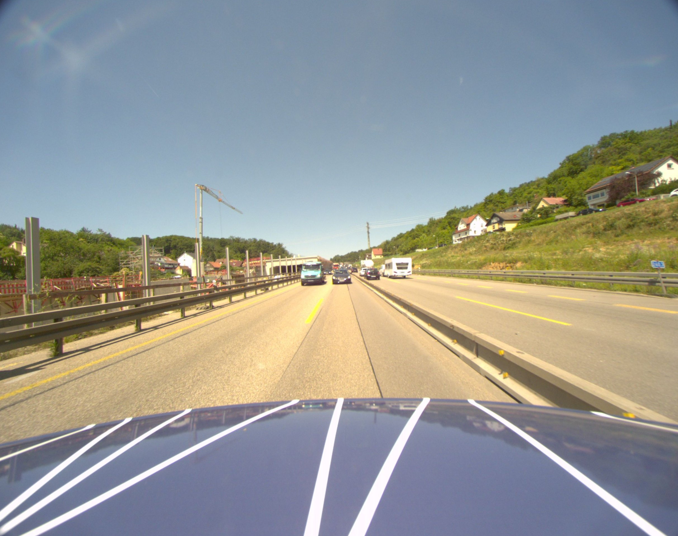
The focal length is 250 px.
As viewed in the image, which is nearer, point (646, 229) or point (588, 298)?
point (588, 298)

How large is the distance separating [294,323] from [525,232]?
58624 mm

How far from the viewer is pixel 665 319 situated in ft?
22.0

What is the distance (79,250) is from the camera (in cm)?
8045

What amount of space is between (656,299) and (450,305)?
26.4ft

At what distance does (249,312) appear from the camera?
1053 cm

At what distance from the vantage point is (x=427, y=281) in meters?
24.4

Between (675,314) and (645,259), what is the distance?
1159cm

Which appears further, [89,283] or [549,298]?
[89,283]

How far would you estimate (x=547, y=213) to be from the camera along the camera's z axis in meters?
70.6

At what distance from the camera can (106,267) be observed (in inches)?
2979

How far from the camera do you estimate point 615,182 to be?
5184cm

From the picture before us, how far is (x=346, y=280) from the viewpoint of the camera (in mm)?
24849

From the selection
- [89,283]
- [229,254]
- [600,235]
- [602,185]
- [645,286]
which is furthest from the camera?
[602,185]

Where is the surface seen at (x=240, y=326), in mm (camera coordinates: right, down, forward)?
(-3015, 1805, 7776)

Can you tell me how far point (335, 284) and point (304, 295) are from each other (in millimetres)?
8735

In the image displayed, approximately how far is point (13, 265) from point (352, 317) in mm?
100953

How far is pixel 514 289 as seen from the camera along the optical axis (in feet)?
50.1

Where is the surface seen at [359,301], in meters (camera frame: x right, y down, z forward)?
(1.01, 1.66, 12.64)

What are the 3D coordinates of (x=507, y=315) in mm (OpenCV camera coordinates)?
(5362, 1519, 8033)

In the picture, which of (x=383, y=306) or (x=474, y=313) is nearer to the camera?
(x=474, y=313)

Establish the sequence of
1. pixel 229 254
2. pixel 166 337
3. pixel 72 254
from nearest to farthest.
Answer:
pixel 166 337 → pixel 229 254 → pixel 72 254

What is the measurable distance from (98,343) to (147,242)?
30.2 ft
